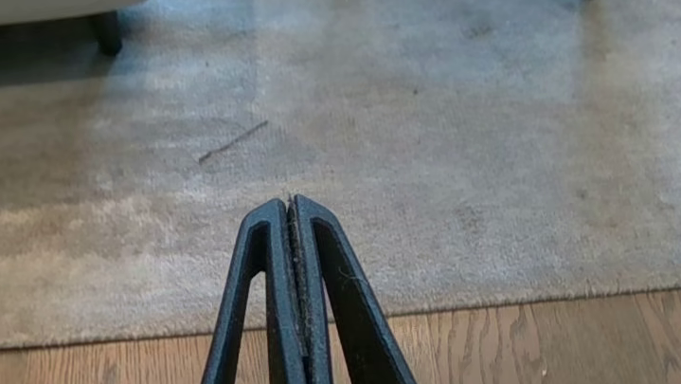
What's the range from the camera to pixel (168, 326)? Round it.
70cm
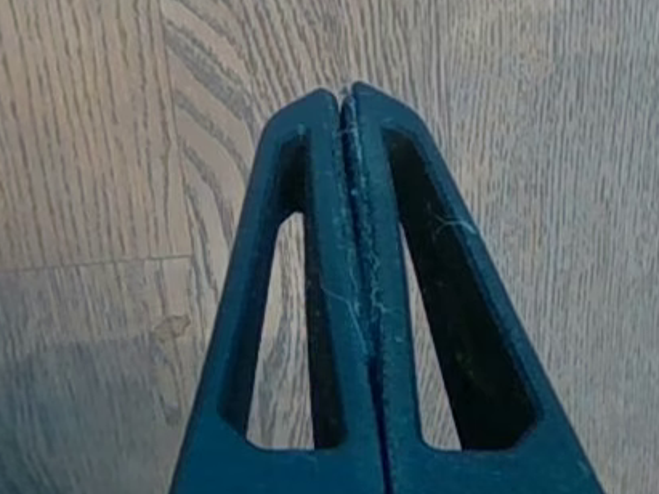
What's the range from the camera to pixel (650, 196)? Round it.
49cm
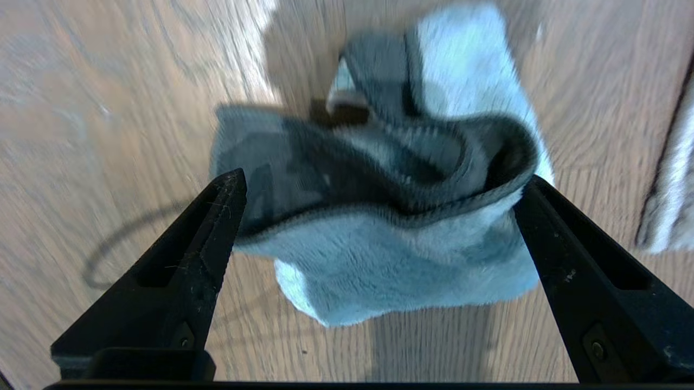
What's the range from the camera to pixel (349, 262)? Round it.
13cm
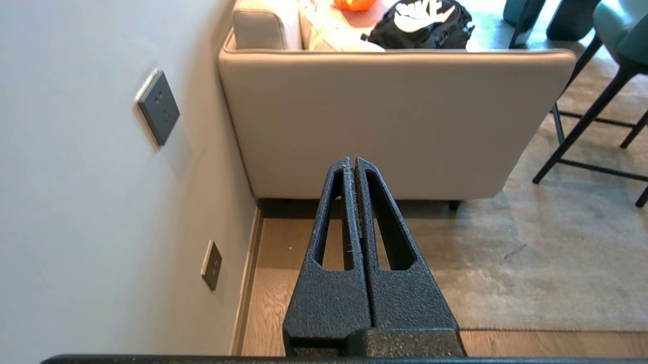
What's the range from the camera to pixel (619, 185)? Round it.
135cm
